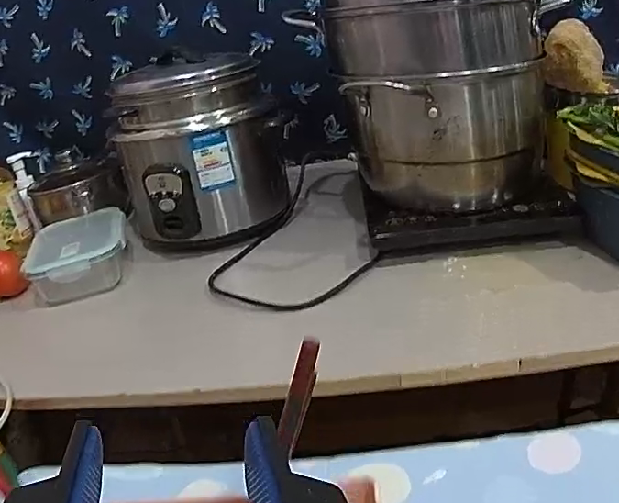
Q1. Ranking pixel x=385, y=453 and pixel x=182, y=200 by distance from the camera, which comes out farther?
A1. Pixel x=182, y=200.

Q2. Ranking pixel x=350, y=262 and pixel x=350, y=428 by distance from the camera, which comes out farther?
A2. Pixel x=350, y=262.

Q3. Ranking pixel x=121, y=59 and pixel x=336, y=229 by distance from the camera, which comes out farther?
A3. Pixel x=121, y=59.

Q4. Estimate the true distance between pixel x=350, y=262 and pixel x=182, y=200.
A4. 24.1 centimetres.

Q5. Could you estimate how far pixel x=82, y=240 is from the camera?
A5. 75.6 centimetres.

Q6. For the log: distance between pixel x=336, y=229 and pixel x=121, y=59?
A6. 51.9 centimetres.

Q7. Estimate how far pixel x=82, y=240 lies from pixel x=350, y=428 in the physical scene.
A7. 44.9 centimetres.

